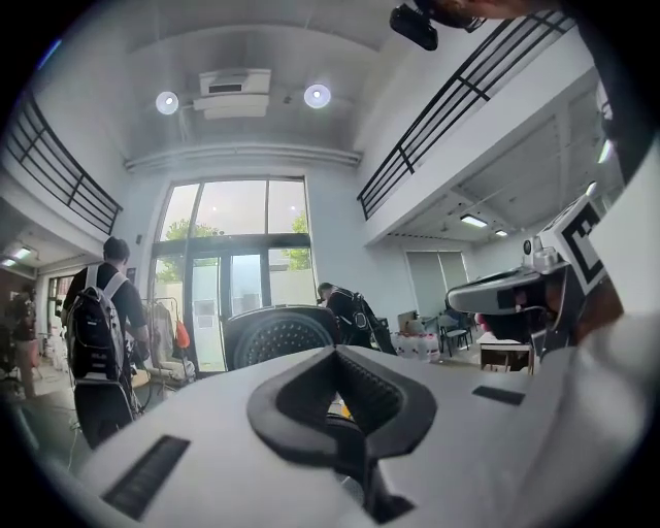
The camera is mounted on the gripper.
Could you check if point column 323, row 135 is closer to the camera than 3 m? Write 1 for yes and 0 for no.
0
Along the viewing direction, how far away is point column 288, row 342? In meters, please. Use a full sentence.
Point column 288, row 342 sits 0.32 m from the camera.
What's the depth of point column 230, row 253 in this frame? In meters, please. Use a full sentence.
Point column 230, row 253 is at a depth of 2.75 m.
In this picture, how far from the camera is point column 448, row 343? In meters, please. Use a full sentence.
The scene depth at point column 448, row 343 is 2.56 m.
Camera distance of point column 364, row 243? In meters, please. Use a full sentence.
The scene depth at point column 364, row 243 is 3.35 m.
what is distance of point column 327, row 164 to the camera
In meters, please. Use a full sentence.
The camera sees point column 327, row 164 at a depth of 3.64 m.
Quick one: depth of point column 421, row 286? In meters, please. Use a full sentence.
The range from the camera to point column 421, row 286 is 3.64 m.
